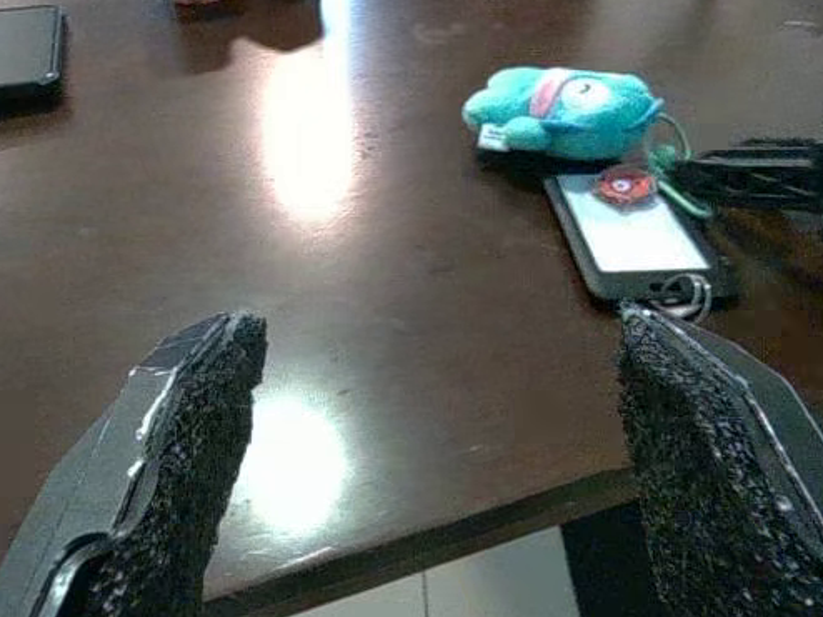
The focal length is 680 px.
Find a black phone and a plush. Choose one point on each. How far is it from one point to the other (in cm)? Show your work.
Black phone: pixel (5, 52), depth ≈ 45.1 cm
Plush: pixel (567, 114), depth ≈ 34.4 cm
Difference across the image ≈ 35.0 cm
Depth difference = 45.1 - 34.4 = 10.7 cm
Straight-line distance = √(difference across the image² + depth difference²) = √(35.0² + 10.7²) = 36.6 cm
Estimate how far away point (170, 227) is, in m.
0.328
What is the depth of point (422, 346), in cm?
26.6
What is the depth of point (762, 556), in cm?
6.7
